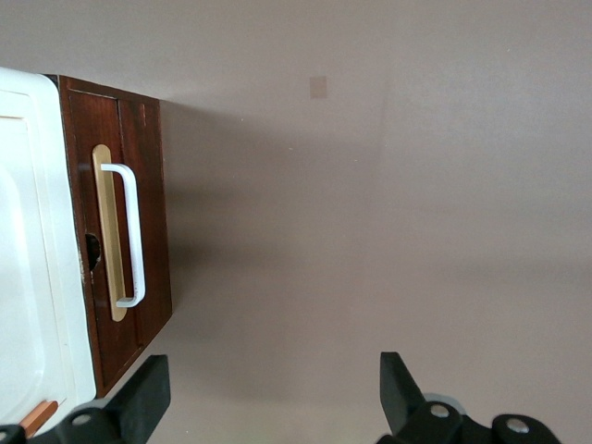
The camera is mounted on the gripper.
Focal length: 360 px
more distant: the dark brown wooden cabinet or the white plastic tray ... The dark brown wooden cabinet
